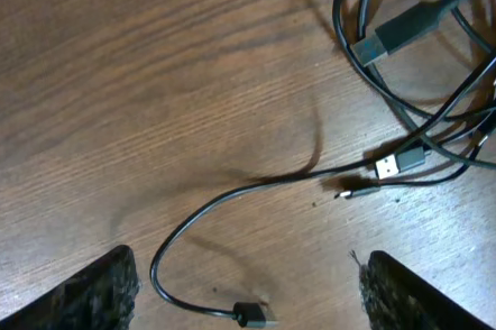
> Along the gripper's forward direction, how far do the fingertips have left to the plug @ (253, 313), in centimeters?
7.5 cm forward.
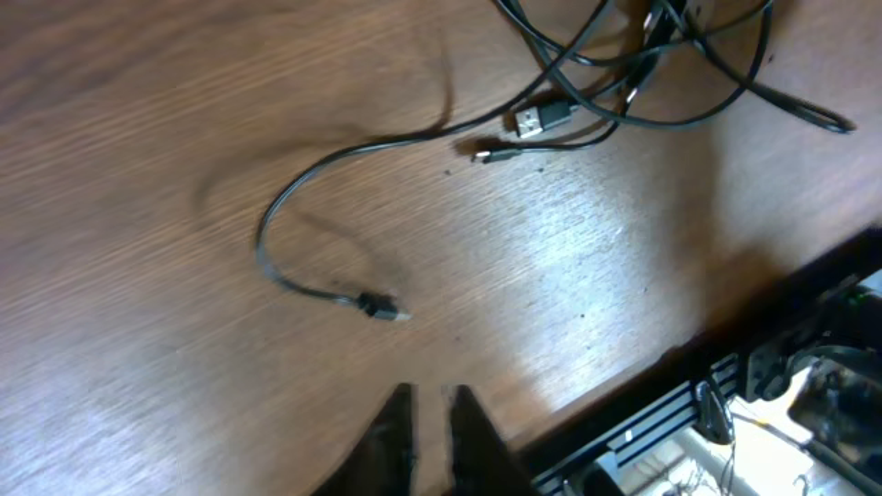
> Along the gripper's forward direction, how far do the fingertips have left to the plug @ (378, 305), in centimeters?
12.4 cm forward.
